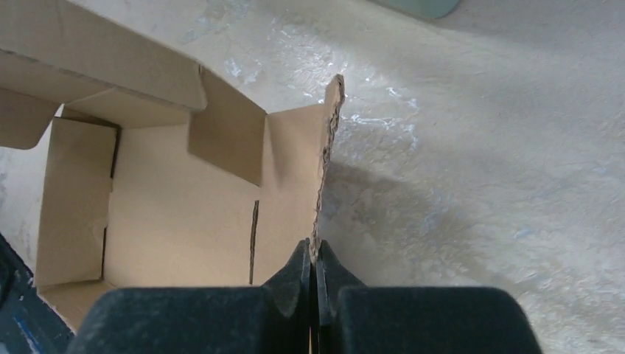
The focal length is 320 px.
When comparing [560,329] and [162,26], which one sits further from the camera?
[162,26]

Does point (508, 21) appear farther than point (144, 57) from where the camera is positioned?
Yes

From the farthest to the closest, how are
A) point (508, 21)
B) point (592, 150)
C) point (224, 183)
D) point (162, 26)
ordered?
point (162, 26) → point (224, 183) → point (508, 21) → point (592, 150)

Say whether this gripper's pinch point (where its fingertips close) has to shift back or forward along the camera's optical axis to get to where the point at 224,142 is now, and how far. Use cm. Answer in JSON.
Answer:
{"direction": "forward", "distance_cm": 4.5}

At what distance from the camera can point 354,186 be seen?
0.242 m

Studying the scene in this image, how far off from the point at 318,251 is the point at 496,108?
15.8cm

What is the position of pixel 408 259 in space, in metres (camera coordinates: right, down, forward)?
(0.062, 0.054, 0.221)

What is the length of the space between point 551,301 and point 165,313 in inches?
8.68

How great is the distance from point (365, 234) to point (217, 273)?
0.119 metres

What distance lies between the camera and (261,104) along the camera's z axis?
287 mm

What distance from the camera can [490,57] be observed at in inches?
8.16

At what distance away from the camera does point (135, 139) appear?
31.5 centimetres

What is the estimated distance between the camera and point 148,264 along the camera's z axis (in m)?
0.296

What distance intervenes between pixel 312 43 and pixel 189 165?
146mm

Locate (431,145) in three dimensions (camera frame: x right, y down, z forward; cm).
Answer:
(7.8, -2.5, 22.0)

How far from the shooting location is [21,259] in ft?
1.505

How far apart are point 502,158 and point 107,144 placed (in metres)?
0.359

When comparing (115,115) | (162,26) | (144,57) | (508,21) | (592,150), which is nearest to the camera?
(144,57)

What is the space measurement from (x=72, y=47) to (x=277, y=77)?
0.170m

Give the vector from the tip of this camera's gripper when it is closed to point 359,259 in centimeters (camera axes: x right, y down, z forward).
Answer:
(3.2, 3.2, 8.8)

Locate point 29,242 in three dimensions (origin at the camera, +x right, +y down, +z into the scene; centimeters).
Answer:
(-41.3, 8.7, 45.2)

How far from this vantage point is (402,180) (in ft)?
0.744

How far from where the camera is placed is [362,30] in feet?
0.817

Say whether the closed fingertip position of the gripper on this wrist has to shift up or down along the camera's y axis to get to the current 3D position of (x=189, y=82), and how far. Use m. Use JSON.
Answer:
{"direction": "up", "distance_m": 0.079}

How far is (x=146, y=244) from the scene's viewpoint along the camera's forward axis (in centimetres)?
29.9

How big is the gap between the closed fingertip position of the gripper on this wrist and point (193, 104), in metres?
0.094

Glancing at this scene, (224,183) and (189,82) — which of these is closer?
(189,82)
